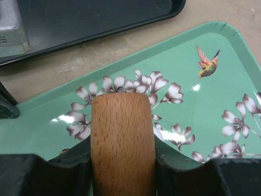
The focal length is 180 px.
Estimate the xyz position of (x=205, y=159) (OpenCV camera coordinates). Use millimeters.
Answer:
(112, 92, 263)

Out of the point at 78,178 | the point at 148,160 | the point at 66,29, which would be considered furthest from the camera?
the point at 66,29

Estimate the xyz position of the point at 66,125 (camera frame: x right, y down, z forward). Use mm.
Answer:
(-92, 39, 252)

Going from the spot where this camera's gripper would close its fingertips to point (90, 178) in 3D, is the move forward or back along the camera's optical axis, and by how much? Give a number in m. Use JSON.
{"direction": "back", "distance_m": 0.064}

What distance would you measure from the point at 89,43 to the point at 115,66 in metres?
0.056

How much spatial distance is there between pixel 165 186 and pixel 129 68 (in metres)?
0.223

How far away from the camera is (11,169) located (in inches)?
1.26

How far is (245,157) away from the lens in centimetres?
26.9

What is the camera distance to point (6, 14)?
0.106 m

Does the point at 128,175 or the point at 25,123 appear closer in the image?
the point at 128,175

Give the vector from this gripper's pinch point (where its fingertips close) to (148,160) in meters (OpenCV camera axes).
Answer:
(0.014, 0.001, -0.064)

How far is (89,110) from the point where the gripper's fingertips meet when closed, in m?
0.124

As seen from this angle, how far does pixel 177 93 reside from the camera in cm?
27.5

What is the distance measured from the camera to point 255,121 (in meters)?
0.280

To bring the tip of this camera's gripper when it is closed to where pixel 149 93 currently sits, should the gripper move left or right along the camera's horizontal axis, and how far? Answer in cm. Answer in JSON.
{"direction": "right", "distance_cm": 3.5}

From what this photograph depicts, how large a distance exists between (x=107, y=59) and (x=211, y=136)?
7.77 inches

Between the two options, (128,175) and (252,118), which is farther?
(252,118)

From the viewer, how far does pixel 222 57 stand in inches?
11.51

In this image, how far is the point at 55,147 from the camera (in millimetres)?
245

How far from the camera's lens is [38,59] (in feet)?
0.872

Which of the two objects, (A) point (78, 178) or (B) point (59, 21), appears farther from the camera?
(B) point (59, 21)

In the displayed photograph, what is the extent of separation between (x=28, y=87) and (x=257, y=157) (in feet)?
1.189

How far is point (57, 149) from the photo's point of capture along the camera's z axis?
24.5 cm

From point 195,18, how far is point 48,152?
0.314 metres

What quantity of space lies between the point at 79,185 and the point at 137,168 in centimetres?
2.7

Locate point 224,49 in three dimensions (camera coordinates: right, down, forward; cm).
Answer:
(15.5, -7.9, 29.4)

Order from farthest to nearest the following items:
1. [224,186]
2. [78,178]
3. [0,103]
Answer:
[0,103]
[78,178]
[224,186]
